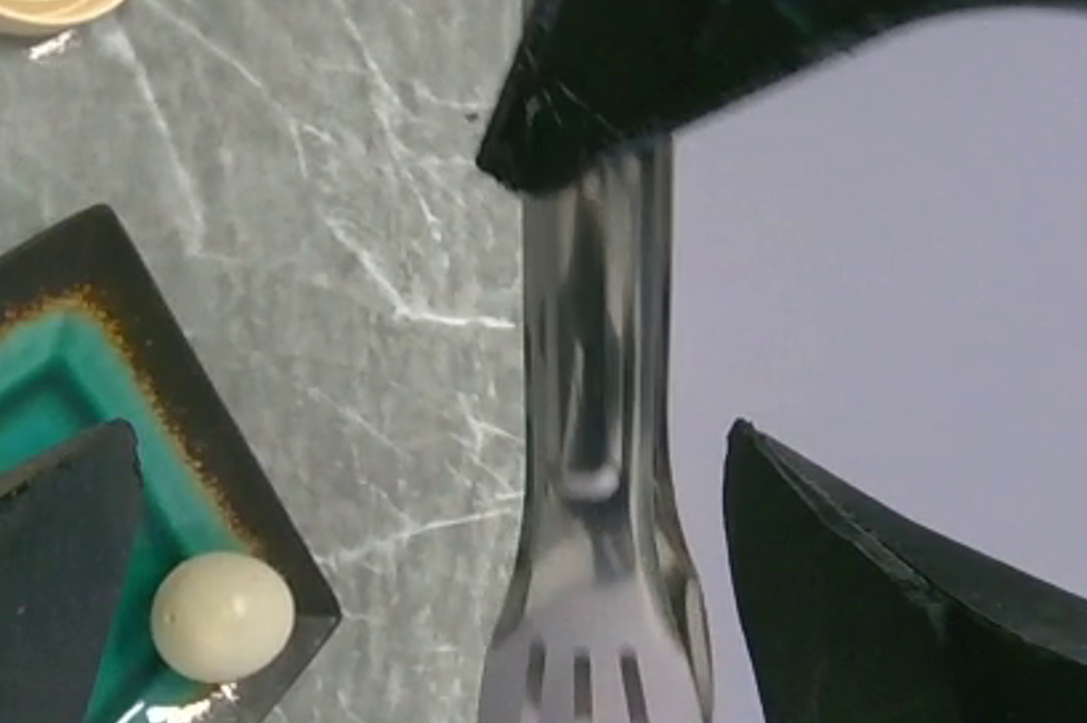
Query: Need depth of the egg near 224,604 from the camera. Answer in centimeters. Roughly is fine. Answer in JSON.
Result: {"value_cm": 38}
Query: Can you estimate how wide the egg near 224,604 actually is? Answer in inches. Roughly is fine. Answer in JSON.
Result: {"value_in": 2}
